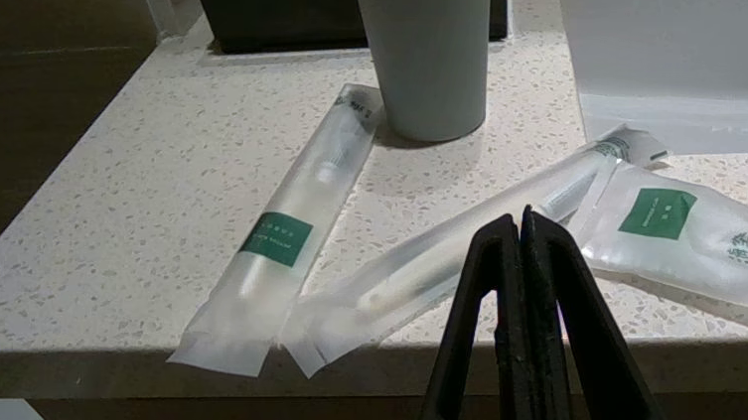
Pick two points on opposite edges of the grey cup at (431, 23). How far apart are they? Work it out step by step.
Physical span ≈ 6.5 cm
Opposite edges: (363, 23), (489, 23)
Span in pixels = 489 - 363 = 126 px
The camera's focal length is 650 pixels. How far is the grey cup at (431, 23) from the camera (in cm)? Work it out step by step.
Depth = focal length × physical span / span in pixels = 650 × 6.5 / 126 = 33.5 cm
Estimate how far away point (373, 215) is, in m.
0.330
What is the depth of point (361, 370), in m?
0.278
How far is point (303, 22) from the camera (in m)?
0.454
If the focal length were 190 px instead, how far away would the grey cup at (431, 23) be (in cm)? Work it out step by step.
Depth = focal length × physical span / span in pixels = 190 × 6.5 / 126 = 9.8 cm
